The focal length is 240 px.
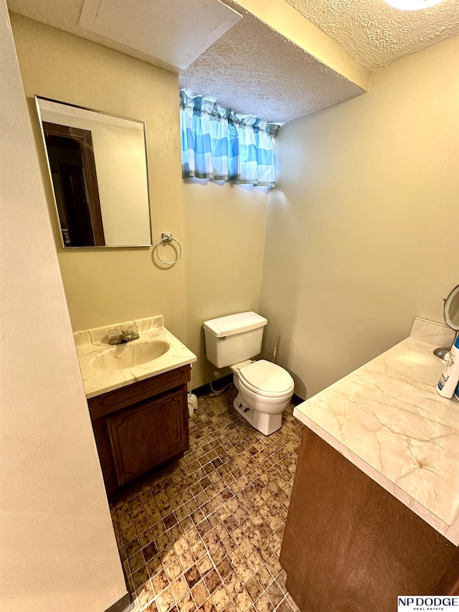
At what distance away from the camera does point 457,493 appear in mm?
569

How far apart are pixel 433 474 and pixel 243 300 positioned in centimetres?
170

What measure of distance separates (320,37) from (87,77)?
106cm

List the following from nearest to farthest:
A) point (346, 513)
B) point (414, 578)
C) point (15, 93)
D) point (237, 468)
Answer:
point (15, 93), point (414, 578), point (346, 513), point (237, 468)

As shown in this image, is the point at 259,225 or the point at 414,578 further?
the point at 259,225

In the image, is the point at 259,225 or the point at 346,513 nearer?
the point at 346,513

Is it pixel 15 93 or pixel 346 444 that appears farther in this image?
pixel 346 444

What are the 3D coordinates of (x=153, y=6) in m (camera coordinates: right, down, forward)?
(-0.27, -1.05, 0.85)

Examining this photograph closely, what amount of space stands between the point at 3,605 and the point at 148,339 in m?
1.05

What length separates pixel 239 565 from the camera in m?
1.12

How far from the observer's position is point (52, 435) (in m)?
0.65

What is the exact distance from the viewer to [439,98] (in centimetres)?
111

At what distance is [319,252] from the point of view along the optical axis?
1.73m

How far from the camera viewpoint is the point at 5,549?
0.64 m

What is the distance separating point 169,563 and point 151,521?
0.21 m

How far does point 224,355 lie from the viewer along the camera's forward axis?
6.34 feet

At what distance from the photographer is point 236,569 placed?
1109mm

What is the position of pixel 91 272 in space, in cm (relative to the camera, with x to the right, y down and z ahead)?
(-77, -19, 135)

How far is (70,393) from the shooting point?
2.14 ft

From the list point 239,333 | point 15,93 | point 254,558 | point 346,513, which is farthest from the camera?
point 239,333

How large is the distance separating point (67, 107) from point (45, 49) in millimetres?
185

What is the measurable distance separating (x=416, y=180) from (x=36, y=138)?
1.84 meters

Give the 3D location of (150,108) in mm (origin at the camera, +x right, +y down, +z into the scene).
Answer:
(-417, -1048, 1279)
